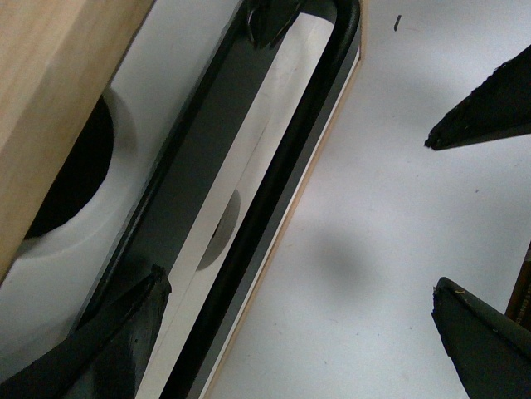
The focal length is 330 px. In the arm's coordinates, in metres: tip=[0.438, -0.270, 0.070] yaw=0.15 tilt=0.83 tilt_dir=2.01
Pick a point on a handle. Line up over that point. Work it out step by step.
Handle: at (281, 174)
Spot straight below the gripper: (335, 287)
Error right in the picture ≈ -0.002 m
Error up in the picture ≈ 0.029 m
Picture right, in the arm's axes = (cos(yaw), sin(yaw)) = (cos(0.15), sin(0.15)) = (0.989, 0.149)
Picture up, in the arm's axes = (-sin(yaw), cos(yaw)) = (-0.149, 0.989)
Move = error right × picture right + error up × picture up = -0.002 × (0.989, 0.149) + 0.029 × (-0.149, 0.989) = (-0.006, 0.028) m
Target = tip + move = (0.438, -0.270) + (-0.006, 0.028) = (0.432, -0.242) m
Distance to move = √((-0.006)² + 0.028²) = 0.029 m
Already lined up (within 0.02 m)? 0.029 ≥ 0.02, so no
